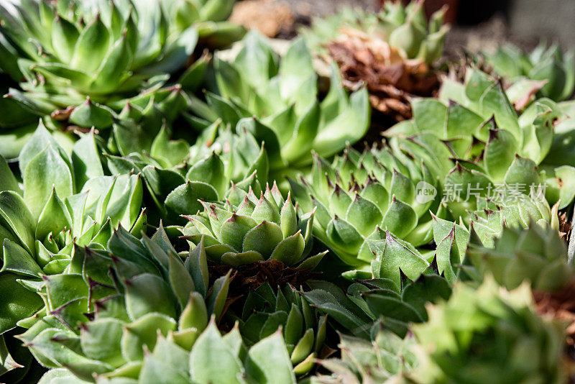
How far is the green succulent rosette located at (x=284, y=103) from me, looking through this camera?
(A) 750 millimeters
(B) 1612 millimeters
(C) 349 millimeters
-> (C)
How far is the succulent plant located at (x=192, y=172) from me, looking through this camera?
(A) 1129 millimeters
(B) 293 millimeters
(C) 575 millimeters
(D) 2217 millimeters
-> (B)
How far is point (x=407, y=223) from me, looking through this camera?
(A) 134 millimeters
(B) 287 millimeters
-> (B)
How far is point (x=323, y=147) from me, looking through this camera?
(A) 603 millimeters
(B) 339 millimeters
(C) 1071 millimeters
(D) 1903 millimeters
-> (B)
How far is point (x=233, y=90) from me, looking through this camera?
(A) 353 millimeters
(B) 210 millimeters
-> (A)
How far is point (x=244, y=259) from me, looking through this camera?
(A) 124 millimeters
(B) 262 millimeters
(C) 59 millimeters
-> (B)
